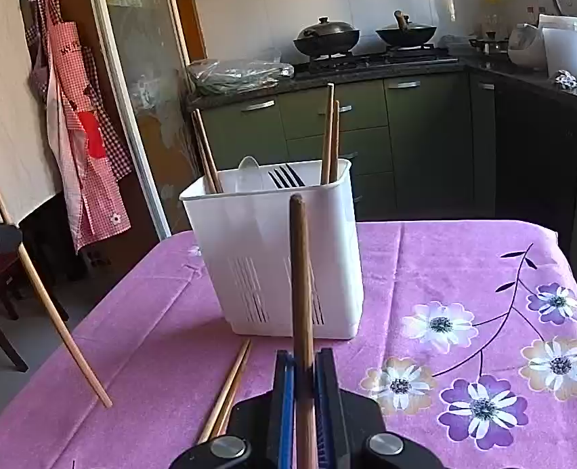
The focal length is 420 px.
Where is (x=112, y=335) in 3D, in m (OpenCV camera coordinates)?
(-0.214, 0.118, 0.463)

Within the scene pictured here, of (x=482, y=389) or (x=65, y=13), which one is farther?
(x=65, y=13)

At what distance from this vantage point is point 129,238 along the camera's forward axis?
1.476 metres

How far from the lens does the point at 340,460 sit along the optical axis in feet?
0.235

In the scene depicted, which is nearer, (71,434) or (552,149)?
(71,434)

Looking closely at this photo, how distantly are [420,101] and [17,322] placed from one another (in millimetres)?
2357

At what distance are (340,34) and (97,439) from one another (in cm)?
189.7

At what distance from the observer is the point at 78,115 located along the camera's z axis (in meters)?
1.201

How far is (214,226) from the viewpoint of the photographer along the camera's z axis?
35.7 cm

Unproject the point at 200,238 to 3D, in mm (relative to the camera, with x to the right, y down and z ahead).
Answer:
(-79, 3, 370)

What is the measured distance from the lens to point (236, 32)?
6.955ft

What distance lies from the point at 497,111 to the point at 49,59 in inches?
64.26

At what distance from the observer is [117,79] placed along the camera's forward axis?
120.1 cm

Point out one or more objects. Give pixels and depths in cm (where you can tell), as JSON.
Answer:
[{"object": "table", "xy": [504, 463]}, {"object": "darker chopstick", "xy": [301, 293], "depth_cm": 14.1}]

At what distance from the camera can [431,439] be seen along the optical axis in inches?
10.39

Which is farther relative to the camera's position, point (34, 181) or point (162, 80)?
point (162, 80)

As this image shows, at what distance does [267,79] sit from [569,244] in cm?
143.8

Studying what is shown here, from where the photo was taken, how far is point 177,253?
2.063ft
